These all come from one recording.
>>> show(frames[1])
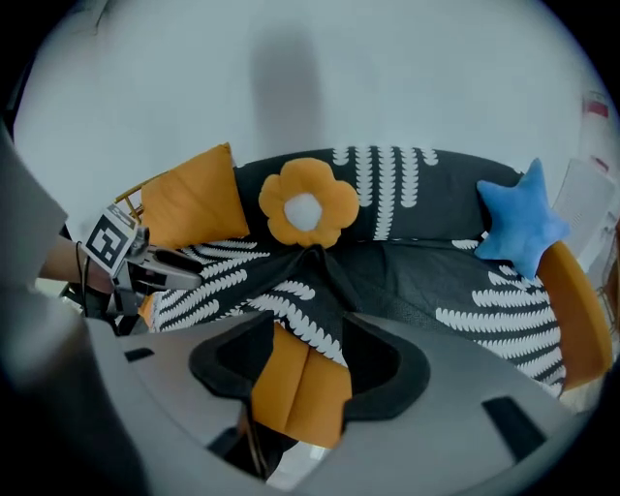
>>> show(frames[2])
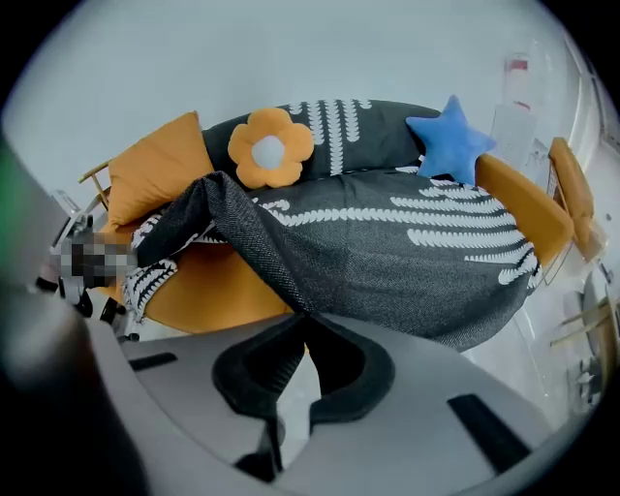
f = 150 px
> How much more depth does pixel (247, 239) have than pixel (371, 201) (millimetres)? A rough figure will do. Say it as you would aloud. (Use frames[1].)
One hundred eighty-one millimetres.
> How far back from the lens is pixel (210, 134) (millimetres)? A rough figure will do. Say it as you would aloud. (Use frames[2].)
Four hundred eighteen millimetres.
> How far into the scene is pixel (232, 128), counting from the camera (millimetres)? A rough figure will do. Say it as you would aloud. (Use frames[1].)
Four hundred seventeen millimetres.
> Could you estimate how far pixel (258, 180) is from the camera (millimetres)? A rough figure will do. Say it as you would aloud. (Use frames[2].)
Four hundred fifty-nine millimetres.
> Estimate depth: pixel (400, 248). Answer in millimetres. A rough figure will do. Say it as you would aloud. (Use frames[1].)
Three hundred eighty-six millimetres.
